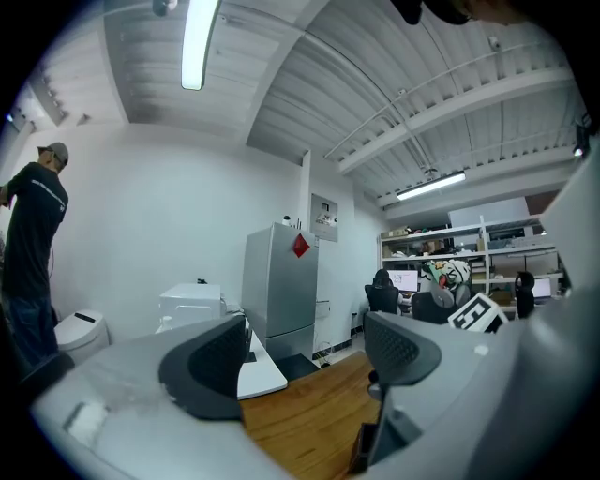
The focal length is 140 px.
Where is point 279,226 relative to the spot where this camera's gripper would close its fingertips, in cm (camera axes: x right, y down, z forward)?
(-17.0, -17.1, 89.8)

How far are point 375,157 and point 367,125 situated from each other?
1.904 feet

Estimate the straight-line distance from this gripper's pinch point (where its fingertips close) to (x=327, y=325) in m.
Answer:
1.81

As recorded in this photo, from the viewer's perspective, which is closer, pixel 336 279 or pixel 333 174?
pixel 336 279

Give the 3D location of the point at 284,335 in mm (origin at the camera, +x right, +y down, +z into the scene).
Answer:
(-132, 688, 938)

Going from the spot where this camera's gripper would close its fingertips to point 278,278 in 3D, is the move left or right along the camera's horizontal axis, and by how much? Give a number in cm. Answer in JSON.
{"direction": "left", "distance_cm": 17.1}

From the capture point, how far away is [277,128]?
146.3cm

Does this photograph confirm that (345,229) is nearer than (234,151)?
No

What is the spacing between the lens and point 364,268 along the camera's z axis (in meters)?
2.40

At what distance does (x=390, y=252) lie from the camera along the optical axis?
2.55 meters

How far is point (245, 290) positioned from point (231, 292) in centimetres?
19.0

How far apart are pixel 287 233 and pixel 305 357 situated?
95.0cm

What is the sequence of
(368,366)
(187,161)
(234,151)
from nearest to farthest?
(368,366) < (187,161) < (234,151)

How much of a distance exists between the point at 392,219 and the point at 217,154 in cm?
357.7

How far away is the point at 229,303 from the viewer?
4.001ft

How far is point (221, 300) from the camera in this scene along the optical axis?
0.62m

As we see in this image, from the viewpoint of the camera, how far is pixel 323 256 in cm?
167.4

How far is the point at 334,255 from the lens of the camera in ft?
5.78

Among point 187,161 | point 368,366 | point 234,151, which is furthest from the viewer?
point 234,151

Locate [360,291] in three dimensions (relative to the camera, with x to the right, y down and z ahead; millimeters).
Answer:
(1008, 842, 2283)

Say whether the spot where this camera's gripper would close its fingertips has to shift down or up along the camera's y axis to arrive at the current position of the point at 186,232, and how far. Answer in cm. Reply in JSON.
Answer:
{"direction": "up", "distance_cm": 14.3}

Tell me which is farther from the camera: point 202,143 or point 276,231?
point 202,143

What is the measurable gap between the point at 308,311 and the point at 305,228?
0.90m

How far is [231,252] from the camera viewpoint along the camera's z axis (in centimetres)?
130.2

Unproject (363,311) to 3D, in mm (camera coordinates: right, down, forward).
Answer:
(1093, 1241, 2279)

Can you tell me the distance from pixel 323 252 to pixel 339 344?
1.31 meters

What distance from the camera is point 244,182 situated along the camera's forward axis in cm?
144.0
